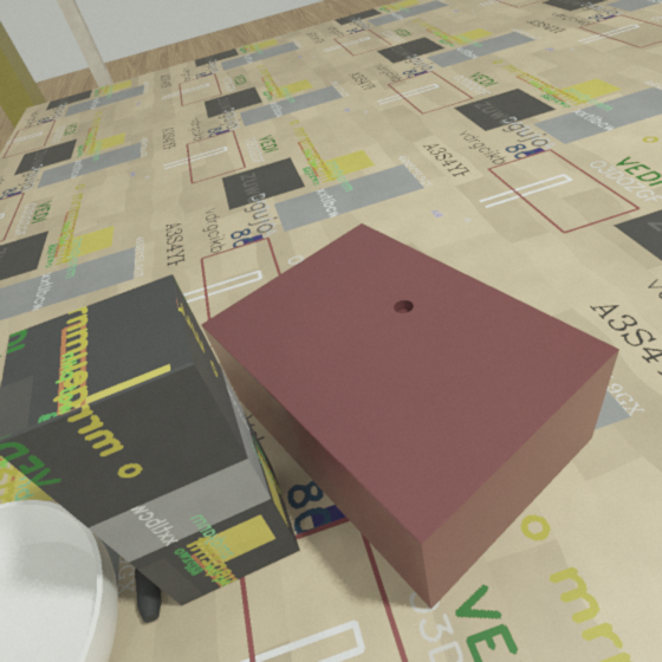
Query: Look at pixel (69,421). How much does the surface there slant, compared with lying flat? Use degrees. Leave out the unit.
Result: 89
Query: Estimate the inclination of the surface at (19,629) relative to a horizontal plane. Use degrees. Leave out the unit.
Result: 0
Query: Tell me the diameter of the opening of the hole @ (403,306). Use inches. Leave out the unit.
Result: 0.4
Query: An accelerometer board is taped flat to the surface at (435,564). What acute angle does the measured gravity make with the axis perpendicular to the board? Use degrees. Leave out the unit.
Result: 90
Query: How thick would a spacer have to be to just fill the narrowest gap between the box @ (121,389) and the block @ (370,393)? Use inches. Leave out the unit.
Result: 0.5
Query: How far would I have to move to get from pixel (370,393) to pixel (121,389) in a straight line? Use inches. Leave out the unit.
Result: 4.5
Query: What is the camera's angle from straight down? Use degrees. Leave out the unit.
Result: 47
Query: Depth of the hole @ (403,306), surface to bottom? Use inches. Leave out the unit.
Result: 0.3
